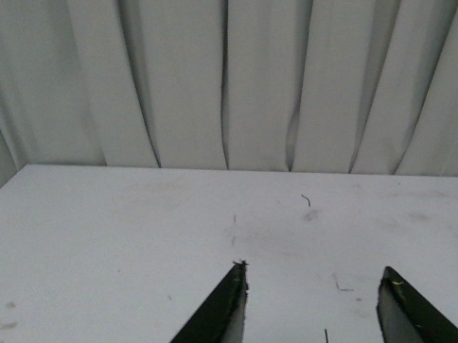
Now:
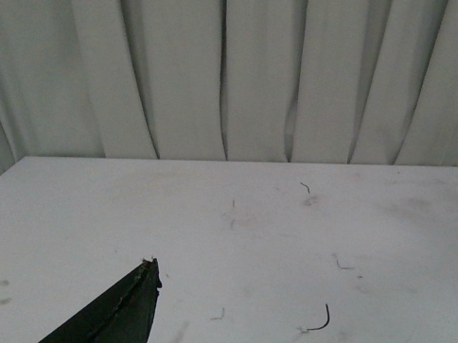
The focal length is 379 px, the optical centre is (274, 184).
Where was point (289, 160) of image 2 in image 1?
[290, 169]
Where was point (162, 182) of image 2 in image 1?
[163, 194]
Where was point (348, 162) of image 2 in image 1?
[349, 171]
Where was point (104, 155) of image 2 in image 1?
[105, 163]
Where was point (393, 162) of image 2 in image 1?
[394, 173]
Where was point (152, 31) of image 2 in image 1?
[153, 45]
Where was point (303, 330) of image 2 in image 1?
out of view
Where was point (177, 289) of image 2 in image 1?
[180, 313]
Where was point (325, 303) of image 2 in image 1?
[325, 328]
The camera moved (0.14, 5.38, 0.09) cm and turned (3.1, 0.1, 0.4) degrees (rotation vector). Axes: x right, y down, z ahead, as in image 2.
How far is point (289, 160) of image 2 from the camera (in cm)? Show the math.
Same point in image 1: (290, 169)
Lens distortion: small
Without the rotation = (290, 169) rotated by (-3.1, -0.1, -0.4) degrees = (289, 189)
Parallax in y = 189 − 160 = 29 px
Pixels from centre = 189 − 184 = 5 px
Depth = (focal length × move down − pixels from centre × move ahead) / parallax = (379 × 5.38 − 5 × 0.09) / 29 = (2039.02 − 0.45) / 29 = 2038.57 / 29 = 70.3 cm
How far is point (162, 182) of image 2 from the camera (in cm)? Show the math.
Same point in image 1: (163, 194)
Lens distortion: small
Without the rotation = (163, 194) rotated by (-3.1, -0.1, -0.4) degrees = (162, 215)
Parallax in y = 215 − 182 = 33 px
Pixels from centre = 215 − 184 = 31 px
Depth = (focal length × move down − pixels from centre × move ahead) / parallax = (379 × 5.38 − 31 × 0.09) / 33 = (2039.02 − 2.79) / 33 = 2036.23 / 33 = 61.7 cm
